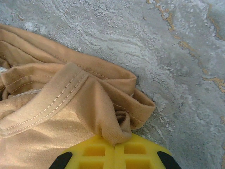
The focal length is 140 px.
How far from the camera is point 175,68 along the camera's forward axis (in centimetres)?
7.9

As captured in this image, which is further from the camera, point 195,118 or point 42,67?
point 42,67

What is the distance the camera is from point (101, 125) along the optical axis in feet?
0.24

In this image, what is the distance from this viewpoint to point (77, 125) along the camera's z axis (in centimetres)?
8.2

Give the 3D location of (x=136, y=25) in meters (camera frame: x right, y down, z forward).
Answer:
(0.014, -0.037, 0.085)

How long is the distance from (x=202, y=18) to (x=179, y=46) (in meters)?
0.02

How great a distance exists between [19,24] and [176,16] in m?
0.13

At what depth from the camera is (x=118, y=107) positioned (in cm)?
8.5

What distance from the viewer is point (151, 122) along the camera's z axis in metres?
0.09

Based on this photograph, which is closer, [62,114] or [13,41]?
[62,114]

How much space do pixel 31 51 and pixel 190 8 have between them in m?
0.12

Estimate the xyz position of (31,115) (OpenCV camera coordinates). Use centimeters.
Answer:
(-5.1, 1.9, 8.5)

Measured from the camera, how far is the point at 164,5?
78mm

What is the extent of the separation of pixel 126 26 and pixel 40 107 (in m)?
0.07

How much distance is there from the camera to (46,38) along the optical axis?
0.360 ft

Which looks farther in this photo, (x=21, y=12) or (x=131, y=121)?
(x=21, y=12)

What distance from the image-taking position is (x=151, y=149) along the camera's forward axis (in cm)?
6.5

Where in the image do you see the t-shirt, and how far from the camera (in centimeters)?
(53, 106), 8.1 centimeters
